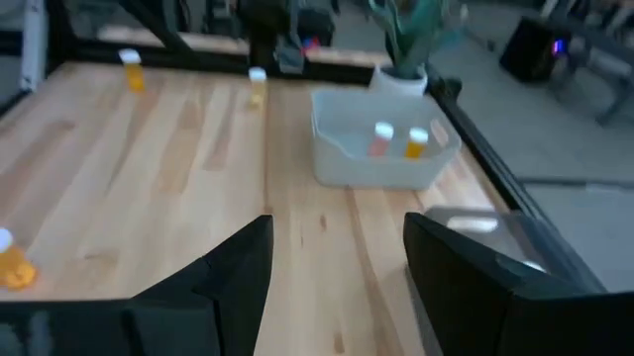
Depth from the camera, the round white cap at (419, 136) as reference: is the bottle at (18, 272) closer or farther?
Closer.
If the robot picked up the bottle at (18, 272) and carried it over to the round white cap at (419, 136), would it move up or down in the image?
Up.
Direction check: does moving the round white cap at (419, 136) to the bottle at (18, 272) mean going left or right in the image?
Left.
